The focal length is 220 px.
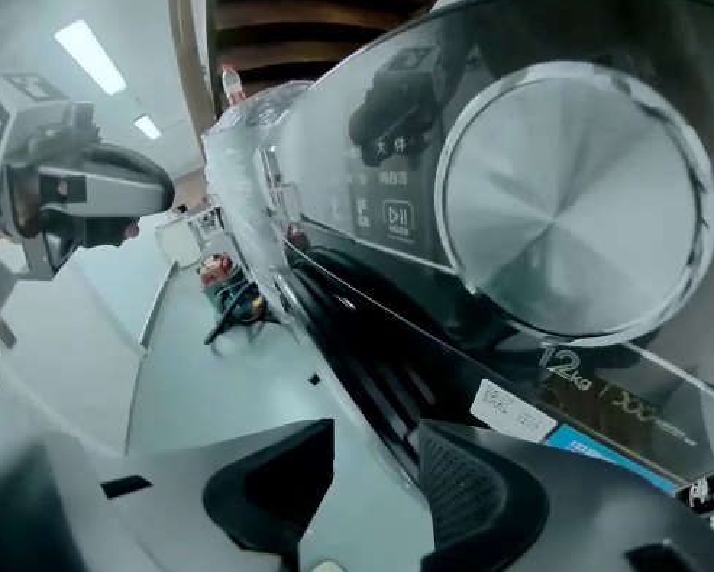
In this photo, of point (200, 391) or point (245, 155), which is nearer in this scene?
point (245, 155)

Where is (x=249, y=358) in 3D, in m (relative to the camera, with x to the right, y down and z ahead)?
(-0.613, 0.395, 1.148)

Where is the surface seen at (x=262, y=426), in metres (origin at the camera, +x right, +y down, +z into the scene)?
(-0.416, 0.583, 0.795)

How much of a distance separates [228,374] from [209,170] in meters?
1.02

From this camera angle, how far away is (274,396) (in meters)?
0.91

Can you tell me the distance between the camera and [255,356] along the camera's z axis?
115.1 cm

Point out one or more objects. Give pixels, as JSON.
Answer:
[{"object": "dial", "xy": [574, 202]}]

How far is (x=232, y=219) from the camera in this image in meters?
0.90

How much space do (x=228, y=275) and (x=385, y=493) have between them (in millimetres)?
1406

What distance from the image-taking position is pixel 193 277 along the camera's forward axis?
2.52m

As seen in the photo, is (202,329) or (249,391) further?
(202,329)

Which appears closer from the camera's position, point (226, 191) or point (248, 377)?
point (226, 191)

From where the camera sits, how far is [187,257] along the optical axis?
115.09 inches

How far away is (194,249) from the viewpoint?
2.99 m

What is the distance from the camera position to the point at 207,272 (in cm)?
126.3

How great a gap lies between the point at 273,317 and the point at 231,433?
74.3 centimetres

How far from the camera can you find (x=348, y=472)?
584 millimetres

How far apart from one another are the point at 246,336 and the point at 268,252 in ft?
2.56
